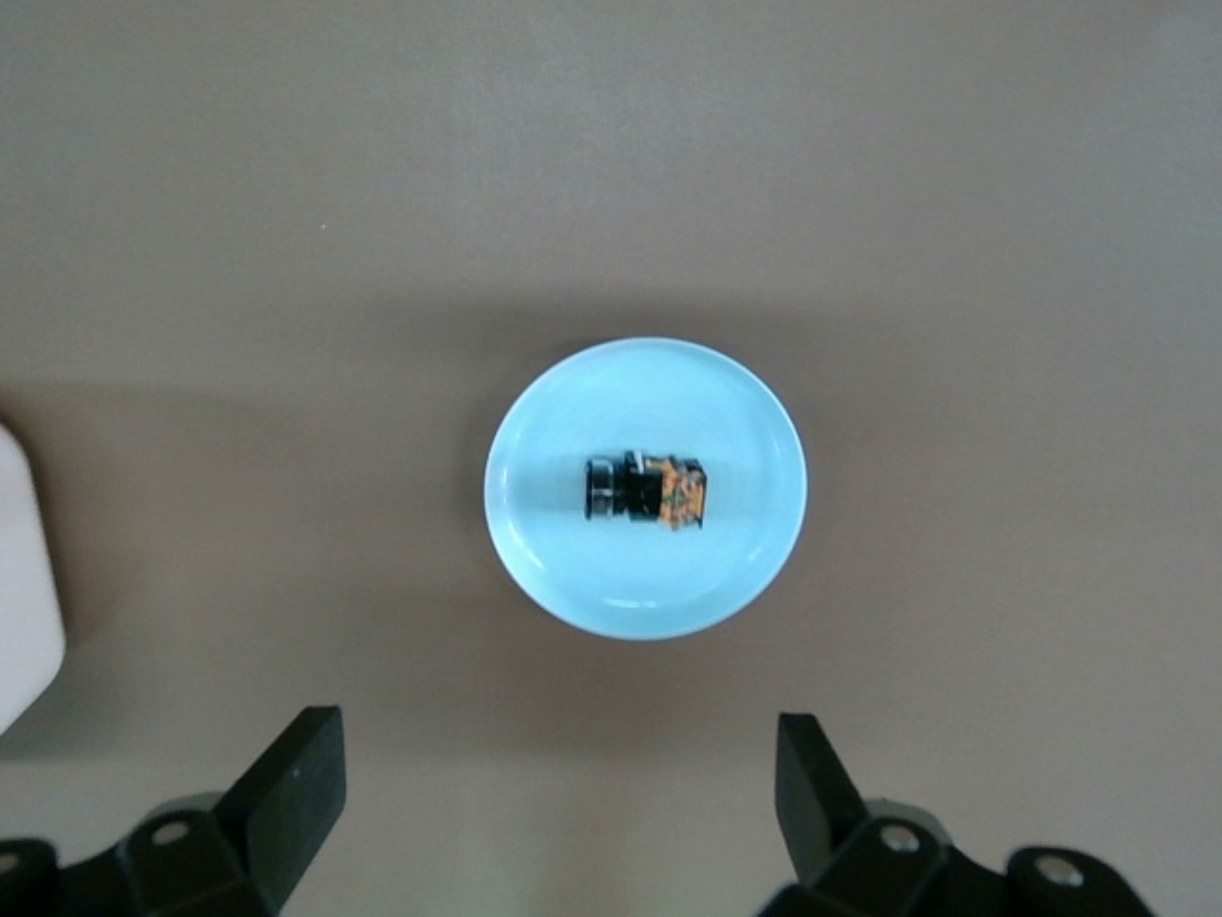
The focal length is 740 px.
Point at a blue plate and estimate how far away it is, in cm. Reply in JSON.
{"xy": [659, 396], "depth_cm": 42.0}
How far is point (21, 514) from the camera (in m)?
0.41
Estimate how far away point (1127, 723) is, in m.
0.51
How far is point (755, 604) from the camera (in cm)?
46.6
